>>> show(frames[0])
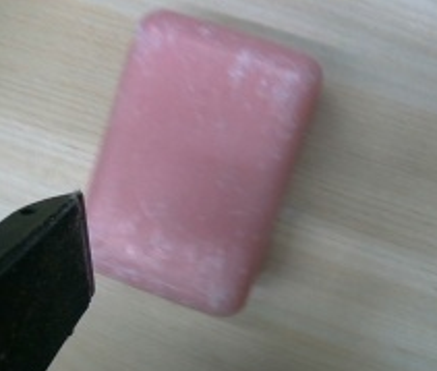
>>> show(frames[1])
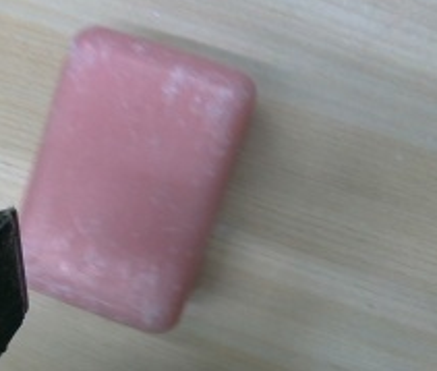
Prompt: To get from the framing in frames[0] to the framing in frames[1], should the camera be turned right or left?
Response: right

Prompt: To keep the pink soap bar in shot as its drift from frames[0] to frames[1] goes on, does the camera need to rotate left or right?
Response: left

